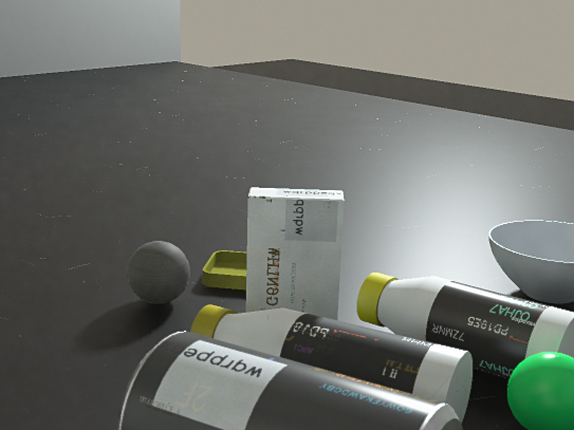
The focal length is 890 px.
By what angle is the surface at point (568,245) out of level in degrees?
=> 59
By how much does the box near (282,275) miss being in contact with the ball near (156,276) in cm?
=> 6.2
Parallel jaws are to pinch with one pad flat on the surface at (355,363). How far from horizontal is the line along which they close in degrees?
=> 38
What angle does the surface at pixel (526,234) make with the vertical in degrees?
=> 23
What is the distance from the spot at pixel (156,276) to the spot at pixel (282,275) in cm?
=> 9.8
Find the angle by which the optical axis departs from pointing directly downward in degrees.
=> 73
